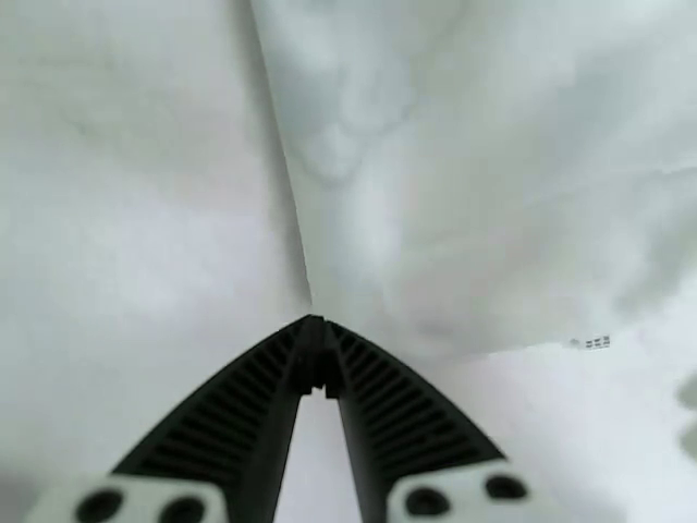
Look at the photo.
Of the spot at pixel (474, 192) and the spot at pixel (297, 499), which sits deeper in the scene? the spot at pixel (297, 499)
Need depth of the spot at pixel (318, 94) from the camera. 166 millimetres
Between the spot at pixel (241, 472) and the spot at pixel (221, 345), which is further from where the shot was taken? the spot at pixel (221, 345)
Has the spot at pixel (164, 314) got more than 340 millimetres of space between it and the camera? no
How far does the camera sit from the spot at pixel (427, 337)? 202 millimetres
